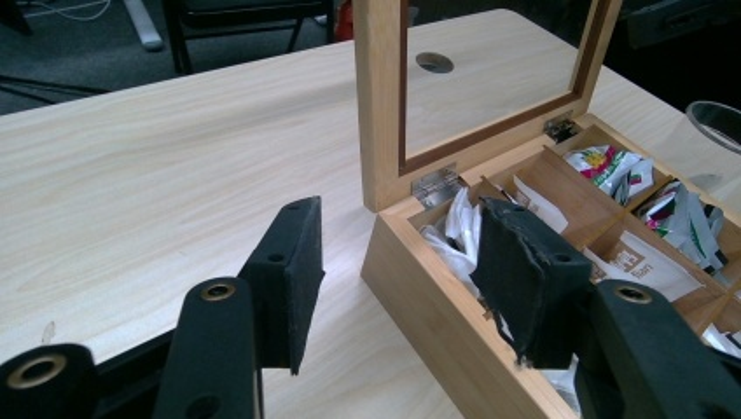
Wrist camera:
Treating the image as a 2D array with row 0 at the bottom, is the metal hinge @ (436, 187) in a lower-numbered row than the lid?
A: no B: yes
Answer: B
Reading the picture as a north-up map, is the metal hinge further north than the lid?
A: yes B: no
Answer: B
